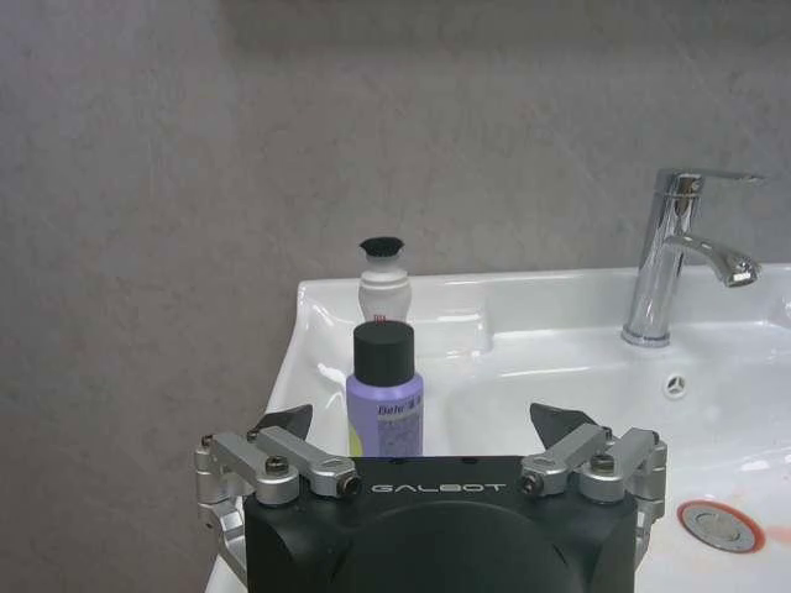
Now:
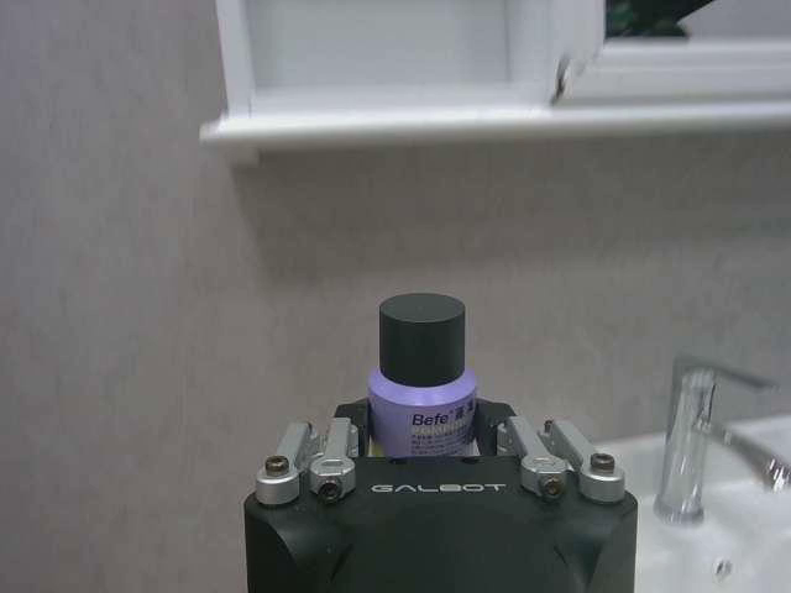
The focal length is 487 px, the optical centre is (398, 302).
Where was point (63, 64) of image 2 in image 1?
out of view
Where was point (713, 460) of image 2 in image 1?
[693, 298]
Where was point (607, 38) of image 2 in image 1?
out of view
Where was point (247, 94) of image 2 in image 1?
out of view
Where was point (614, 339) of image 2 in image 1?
[600, 156]
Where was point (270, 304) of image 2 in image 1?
[235, 80]
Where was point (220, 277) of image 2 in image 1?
[185, 45]
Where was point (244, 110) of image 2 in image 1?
out of view
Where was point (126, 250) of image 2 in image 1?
out of view
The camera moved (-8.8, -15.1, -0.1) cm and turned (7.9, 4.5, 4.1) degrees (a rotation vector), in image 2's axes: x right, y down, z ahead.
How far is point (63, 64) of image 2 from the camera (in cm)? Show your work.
Same point in image 1: out of view, so can't triangulate
Depth by eye ≈ 45.2 cm
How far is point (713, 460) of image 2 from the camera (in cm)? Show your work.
Same point in image 1: (693, 298)
Lens distortion: small
With the camera's turn undone = (693, 298) rotated by (-7.9, -4.5, -4.1) degrees = (646, 345)
Disparity in y = 345 - 460 = -115 px
Pixels from centre = 345 - 302 = 43 px
Depth = (focal length × move down - pixels from centre × move ahead) / disparity = (487 × (-15.1) - 43 × (-0.1)) / (-115) = (-7353.7 - (-4.3)) / (-115) = -7349.4 / (-115) = 63.9 cm
